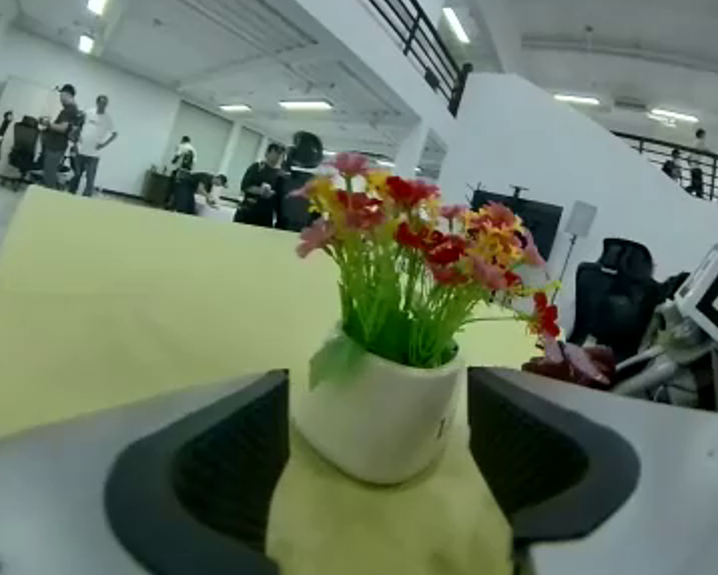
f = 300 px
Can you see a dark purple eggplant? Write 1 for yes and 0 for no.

0

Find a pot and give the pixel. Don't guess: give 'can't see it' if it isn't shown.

(x=374, y=413)

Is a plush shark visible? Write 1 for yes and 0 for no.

0

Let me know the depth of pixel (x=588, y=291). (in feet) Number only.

5

